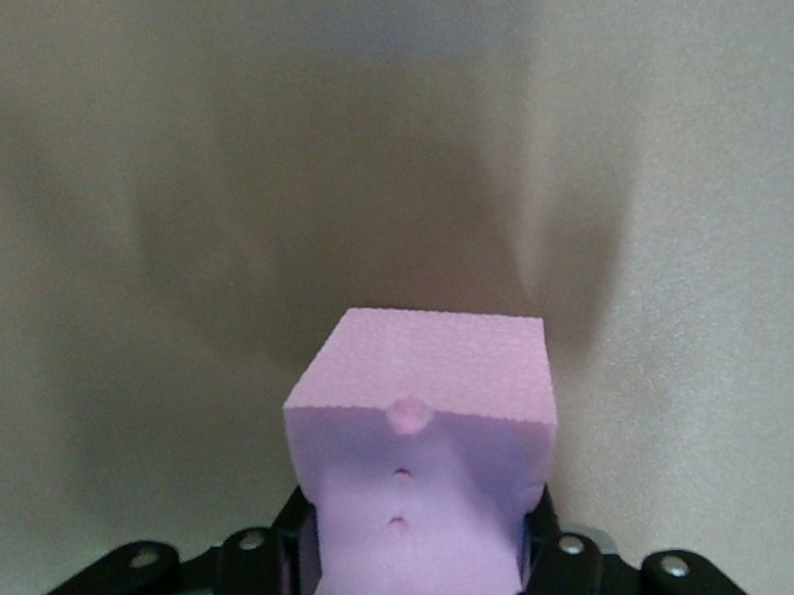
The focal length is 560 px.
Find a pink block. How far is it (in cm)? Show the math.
Location: (423, 414)
Edge pixels: (293, 461), (548, 476)
Size in the image = √((548 - 293)² + (476 - 461)²) = 255 px
Actual size ≈ 5.7 cm
Depth = focal length × actual size / size in the image = 560 × 5.7 / 255 = 12.5 cm
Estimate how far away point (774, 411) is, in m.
0.17
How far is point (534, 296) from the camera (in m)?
0.17
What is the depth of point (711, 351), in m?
0.17
